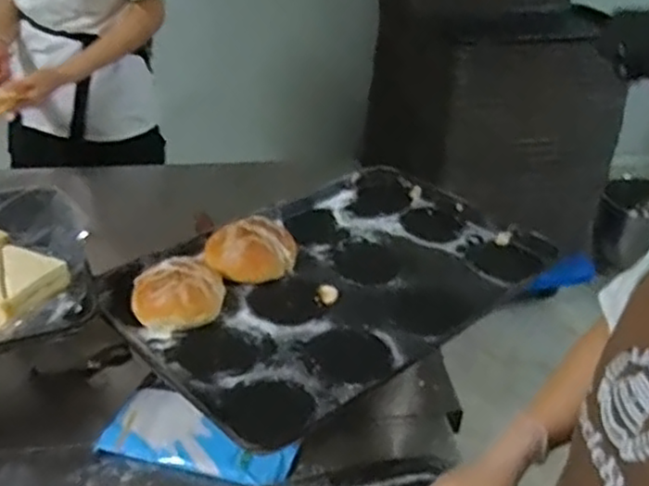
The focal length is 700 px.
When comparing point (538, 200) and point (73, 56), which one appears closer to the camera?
point (73, 56)

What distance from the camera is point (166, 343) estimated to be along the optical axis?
90.9 cm

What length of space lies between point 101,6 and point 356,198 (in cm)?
69.5

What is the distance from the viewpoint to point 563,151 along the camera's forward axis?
7.054ft

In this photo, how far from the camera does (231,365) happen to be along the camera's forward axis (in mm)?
856

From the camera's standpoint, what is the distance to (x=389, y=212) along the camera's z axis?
47.50 inches

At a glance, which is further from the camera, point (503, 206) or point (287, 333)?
point (503, 206)

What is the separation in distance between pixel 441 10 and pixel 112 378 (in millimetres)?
1740

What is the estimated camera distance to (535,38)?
2.077m

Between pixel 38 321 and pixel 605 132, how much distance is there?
1831 mm

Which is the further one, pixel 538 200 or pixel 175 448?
pixel 538 200

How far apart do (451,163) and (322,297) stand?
53.90 inches

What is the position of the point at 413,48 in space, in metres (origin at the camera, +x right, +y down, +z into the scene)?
(0.309, -0.678, 2.465)

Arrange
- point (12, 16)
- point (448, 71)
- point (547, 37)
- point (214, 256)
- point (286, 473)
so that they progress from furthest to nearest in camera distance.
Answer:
point (448, 71) > point (547, 37) > point (12, 16) > point (214, 256) > point (286, 473)

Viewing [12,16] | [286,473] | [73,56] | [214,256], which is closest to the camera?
[286,473]

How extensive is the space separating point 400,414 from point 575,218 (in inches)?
60.02

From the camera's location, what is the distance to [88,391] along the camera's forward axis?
1.065 metres

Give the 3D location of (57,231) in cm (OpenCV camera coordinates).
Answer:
(-40.5, -1.7, 107.5)

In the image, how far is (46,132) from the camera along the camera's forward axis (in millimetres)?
1667

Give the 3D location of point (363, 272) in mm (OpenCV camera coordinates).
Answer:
(60, 45, 1069)

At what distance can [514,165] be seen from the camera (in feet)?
7.082

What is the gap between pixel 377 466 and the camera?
0.912 m

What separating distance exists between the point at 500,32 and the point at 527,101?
0.236 m
